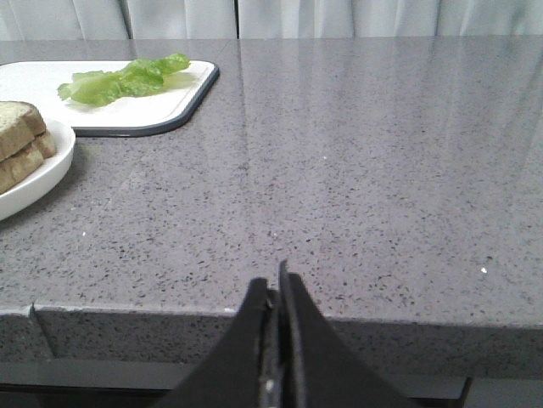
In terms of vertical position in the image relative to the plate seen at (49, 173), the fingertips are further down.
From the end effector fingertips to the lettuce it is 38.5 cm.
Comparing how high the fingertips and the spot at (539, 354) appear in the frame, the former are higher.
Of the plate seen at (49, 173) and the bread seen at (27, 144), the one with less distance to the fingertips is the plate.
